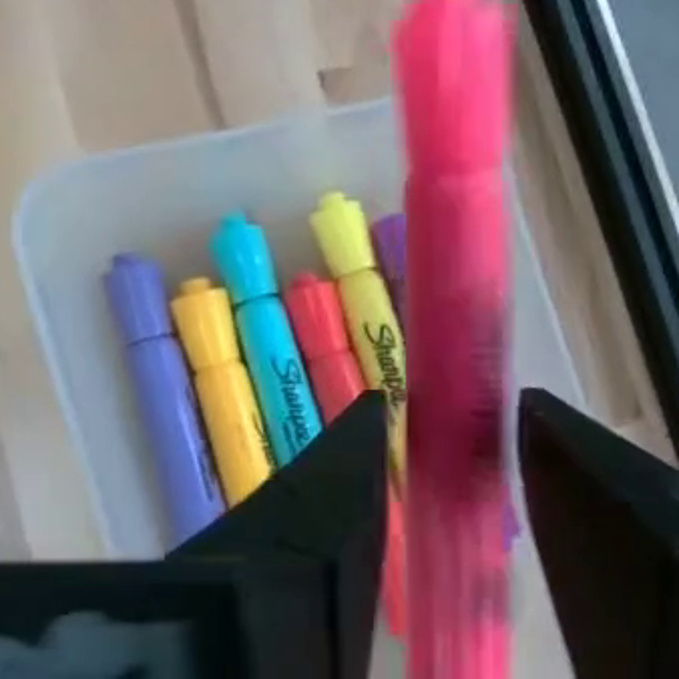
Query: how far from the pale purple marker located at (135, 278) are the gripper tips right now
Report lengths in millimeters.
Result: 138 mm
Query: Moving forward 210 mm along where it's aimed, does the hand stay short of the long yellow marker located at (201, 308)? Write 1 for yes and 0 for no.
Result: 0
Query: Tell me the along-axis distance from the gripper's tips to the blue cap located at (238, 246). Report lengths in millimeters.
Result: 112 mm
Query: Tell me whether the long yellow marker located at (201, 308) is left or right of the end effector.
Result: left
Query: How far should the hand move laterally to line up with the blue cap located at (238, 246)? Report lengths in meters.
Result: 0.064 m left
